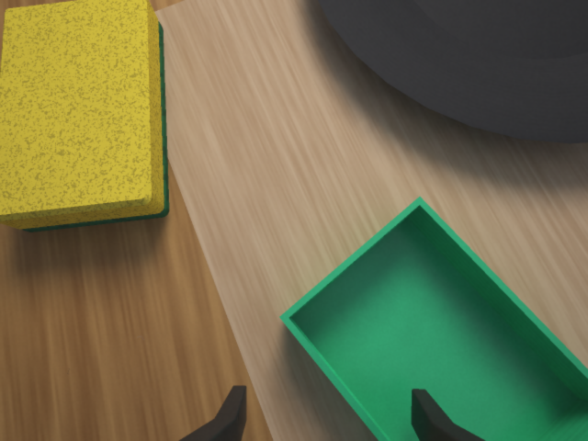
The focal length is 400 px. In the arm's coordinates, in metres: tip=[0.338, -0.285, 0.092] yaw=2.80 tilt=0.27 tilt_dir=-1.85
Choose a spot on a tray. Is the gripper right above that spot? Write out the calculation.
Tray: at (438, 339)
Where the gripper would land: (326, 396)
Offset right in the image ≈ 0.046 m
Offset up in the image ≈ 0.023 m
Image right, in the arm's axes = (cos(yaw), sin(yaw)) = (cos(2.80), sin(2.80)) = (-0.942, 0.335)
Image up, in the arm's axes = (-sin(yaw), cos(yaw)) = (-0.335, -0.942)
Move = offset right × image right + offset up × image up = 0.046 × (-0.942, 0.335) + 0.023 × (-0.335, -0.942) = (-0.051, -0.006) m
Goal = tip + move = (0.338, -0.285) + (-0.051, -0.006) = (0.287, -0.291) m
Distance to move = √((-0.051)² + (-0.006)²) = 0.051 m
Lined up (within 0.02 m)? 0.051 ≥ 0.02, so no
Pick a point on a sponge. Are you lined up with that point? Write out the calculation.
Sponge: at (83, 115)
Where the gripper would land: (326, 396)
Offset right in the image ≈ -0.104 m
Offset up in the image ≈ 0.113 m
Image right, in the arm's axes = (cos(yaw), sin(yaw)) = (cos(2.80), sin(2.80)) = (-0.942, 0.335)
Image up, in the arm's axes = (-sin(yaw), cos(yaw)) = (-0.335, -0.942)
Move = offset right × image right + offset up × image up = -0.104 × (-0.942, 0.335) + 0.113 × (-0.335, -0.942) = (0.060, -0.141) m
Goal = tip + move = (0.338, -0.285) + (0.060, -0.141) = (0.398, -0.426) m
Distance to move = √(0.060² + (-0.141)²) = 0.153 m
Lined up (within 0.02 m)? 0.153 ≥ 0.02, so no
